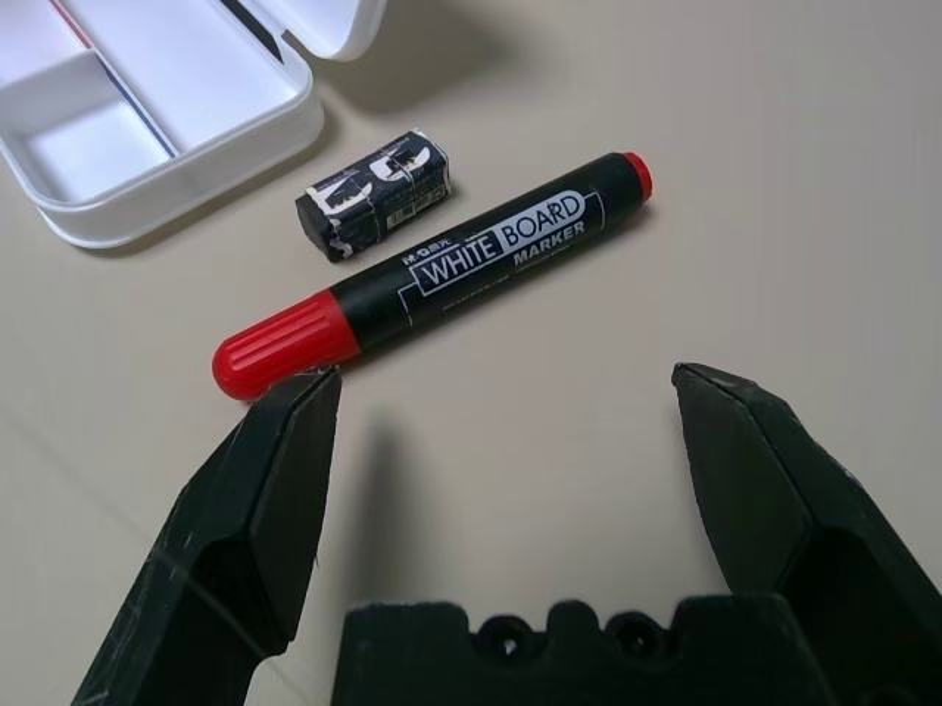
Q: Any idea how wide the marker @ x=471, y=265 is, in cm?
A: 1.8 centimetres
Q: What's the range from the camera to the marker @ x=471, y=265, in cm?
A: 14.3 centimetres
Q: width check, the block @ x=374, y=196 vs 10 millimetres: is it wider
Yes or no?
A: yes
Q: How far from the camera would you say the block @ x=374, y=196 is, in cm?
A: 15.4 centimetres
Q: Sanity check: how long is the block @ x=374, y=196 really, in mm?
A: 44 millimetres
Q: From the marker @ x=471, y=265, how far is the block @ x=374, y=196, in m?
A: 0.035 metres
